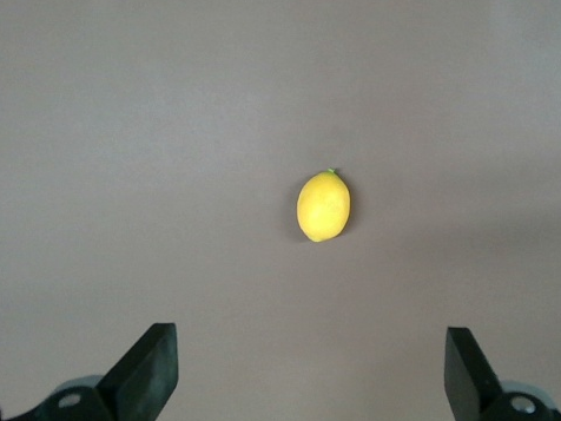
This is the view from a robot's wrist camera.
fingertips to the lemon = 39.4 cm
